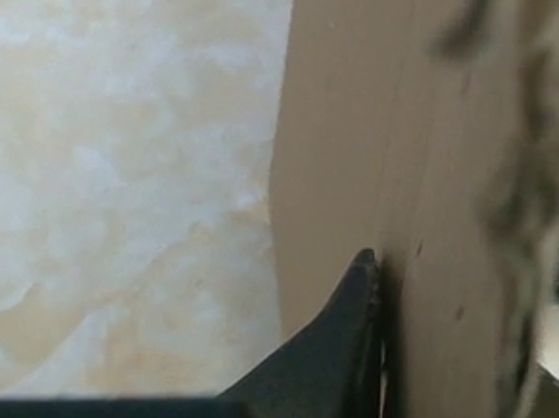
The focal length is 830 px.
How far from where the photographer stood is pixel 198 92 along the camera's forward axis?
41.1 centimetres

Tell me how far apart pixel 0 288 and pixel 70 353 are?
3.8cm

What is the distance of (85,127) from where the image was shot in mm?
389

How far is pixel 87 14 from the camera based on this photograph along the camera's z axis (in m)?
0.415

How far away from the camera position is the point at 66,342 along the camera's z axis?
0.346m

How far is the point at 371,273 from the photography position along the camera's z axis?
4.98 inches

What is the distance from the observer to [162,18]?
0.425 metres

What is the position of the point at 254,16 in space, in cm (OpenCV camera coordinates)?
(-1.2, -10.2, 44.0)

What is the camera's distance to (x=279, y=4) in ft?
1.470

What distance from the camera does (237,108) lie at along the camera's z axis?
0.413 meters

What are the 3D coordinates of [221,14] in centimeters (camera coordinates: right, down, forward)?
(-2.9, -10.2, 43.5)

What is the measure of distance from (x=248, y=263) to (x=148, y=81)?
10.2 centimetres

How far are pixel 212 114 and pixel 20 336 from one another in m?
0.133

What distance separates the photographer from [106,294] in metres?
0.358

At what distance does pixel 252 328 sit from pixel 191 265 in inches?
1.51

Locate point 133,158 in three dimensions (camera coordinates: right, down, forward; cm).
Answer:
(-6.4, -2.4, 38.7)
